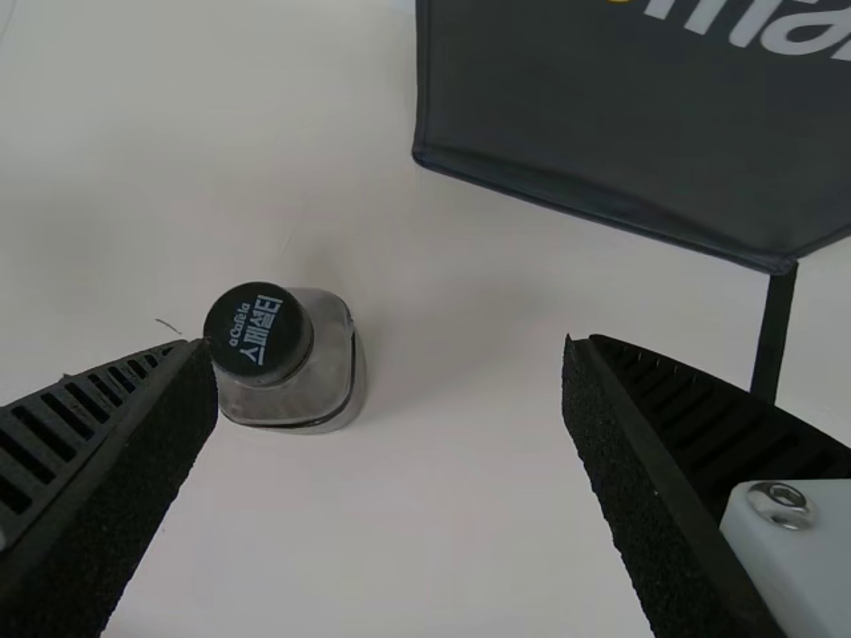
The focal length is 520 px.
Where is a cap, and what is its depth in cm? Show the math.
Pixel: (258, 328)
Opposite edges: (242, 284), (274, 380)
Apparent size = √((274 − 242)² + (380 − 284)²) = 101 px
Actual size ≈ 4.0 cm
Distance = focal length × actual size ÷ apparent size = 520 × 4.0 ÷ 101 = 20.6 cm
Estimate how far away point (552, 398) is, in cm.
35.7
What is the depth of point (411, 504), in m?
0.34
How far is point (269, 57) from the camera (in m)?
0.43
